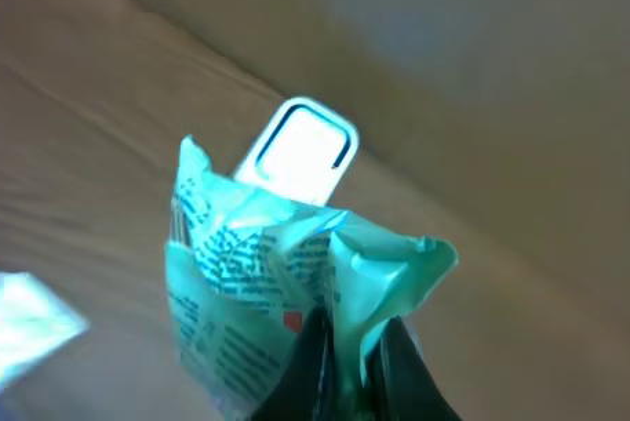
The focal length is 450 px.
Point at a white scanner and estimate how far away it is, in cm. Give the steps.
Position in the image: (302, 144)
Edge pixels: (262, 130), (340, 180)
Size in the image = √((340 - 262)² + (180 - 130)²) = 93 px
Real size ≈ 9.2 cm
Depth = focal length × real size / size in the image = 450 × 9.2 / 93 = 44.5 cm
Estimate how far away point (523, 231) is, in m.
0.549
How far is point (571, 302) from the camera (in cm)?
55.0
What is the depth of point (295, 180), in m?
0.440
